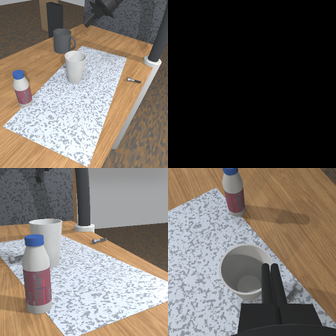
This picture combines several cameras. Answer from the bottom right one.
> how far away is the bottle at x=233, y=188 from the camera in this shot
0.347 m
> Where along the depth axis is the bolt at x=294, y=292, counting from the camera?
0.316 m
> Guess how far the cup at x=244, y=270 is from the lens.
0.324 m
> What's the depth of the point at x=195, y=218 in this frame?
0.426 m
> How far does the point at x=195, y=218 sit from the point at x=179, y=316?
0.241 m
